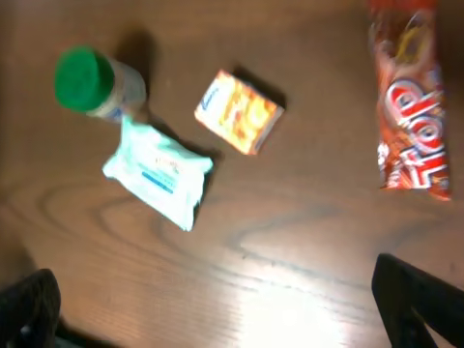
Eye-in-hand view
How far would the fingers have to move in a straight line to touch the green-capped bottle at (97, 81)?
(A) 25.8 cm (B) 12.2 cm
(A)

